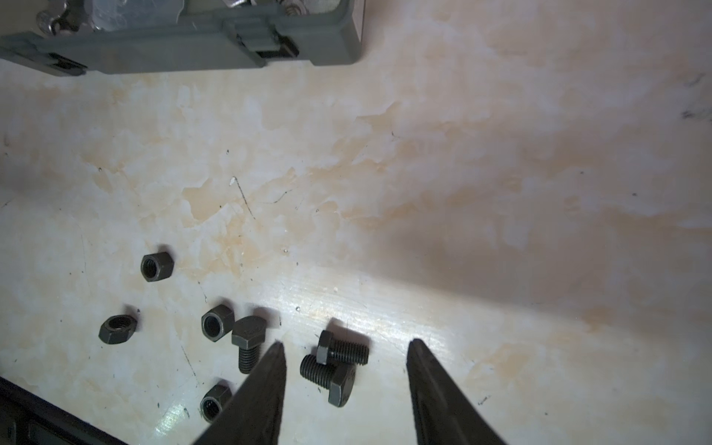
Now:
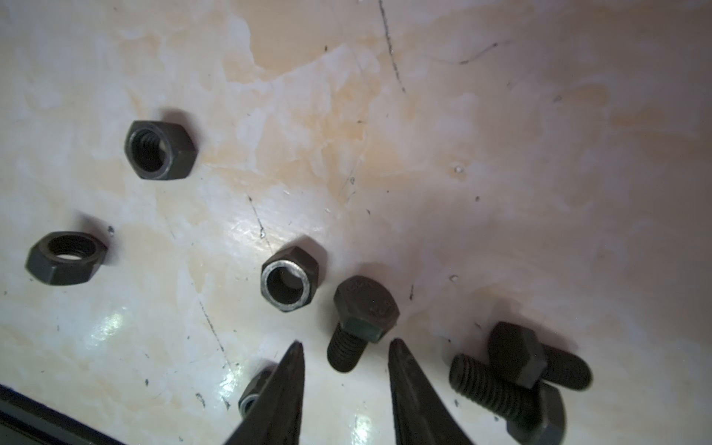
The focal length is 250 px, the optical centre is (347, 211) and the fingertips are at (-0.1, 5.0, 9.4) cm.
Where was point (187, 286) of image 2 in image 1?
[174, 337]
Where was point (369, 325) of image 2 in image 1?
[241, 339]
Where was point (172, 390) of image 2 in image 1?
[171, 408]
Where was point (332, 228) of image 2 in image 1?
[236, 291]
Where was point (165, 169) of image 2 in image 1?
[157, 275]
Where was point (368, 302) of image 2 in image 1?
[245, 327]
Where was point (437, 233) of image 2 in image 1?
[284, 285]
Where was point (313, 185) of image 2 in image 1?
[225, 270]
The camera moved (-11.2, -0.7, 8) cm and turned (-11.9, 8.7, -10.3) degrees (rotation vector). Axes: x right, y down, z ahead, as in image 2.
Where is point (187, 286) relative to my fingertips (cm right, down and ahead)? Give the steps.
Match in image 1: (174, 337)
Lens distortion: small
With the camera's turn undone = (174, 337) rotated by (11.9, -8.7, 10.3) degrees = (109, 252)
Disparity in x = 109 - 187 = -78 px
Pixels from centre = 109 - 347 = -238 px
Depth = (focal length · move right - pixels from centre · move ahead) / disparity = (250 · (-11.2) - (-238) · 8) / (-78) = (-2800 - (-1904)) / (-78) = -896 / (-78) = 11.5 cm
Right of the camera ≈ -7.3 cm
Down from the camera ≈ 3.2 cm
Offset = (right, down, depth) - fingertips = (-7.3, 3.2, 11.5) - (-0.1, 5.0, 9.4) = (-7.2, -1.8, 2.1) cm
Would the fingertips close on that exact spot? no
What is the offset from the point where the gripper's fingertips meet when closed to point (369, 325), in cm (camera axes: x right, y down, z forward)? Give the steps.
Match in image 1: (241, 339)
Lens distortion: small
With the camera's turn undone = (241, 339) rotated by (11.9, -8.7, 10.3) degrees = (186, 263)
Disparity in x = 186 - 369 = -183 px
Pixels from centre = 186 - 347 = -161 px
Depth = (focal length · move right - pixels from centre · move ahead) / disparity = (250 · (-11.2) - (-161) · 8) / (-183) = (-2800 - (-1288)) / (-183) = -1512 / (-183) = 8.3 cm
Right of the camera ≈ 0.7 cm
Down from the camera ≈ 3.5 cm
Offset = (right, down, depth) - fingertips = (0.7, 3.5, 8.3) - (-0.1, 5.0, 9.4) = (0.8, -1.5, -1.1) cm
Would the fingertips close on that exact spot? no
